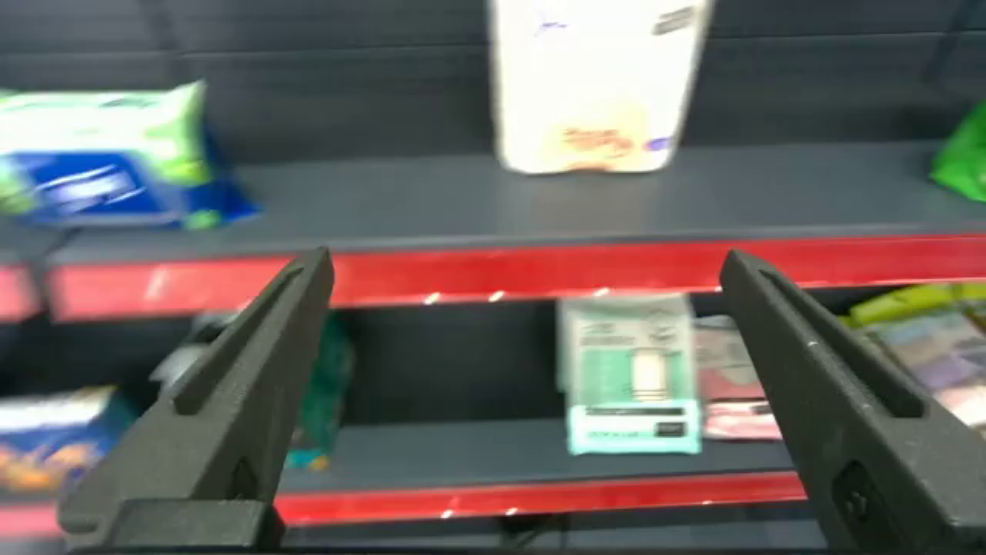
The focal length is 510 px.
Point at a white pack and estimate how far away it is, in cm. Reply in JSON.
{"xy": [598, 80], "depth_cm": 39.6}
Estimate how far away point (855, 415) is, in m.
0.080
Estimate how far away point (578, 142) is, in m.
0.431
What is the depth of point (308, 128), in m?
0.543
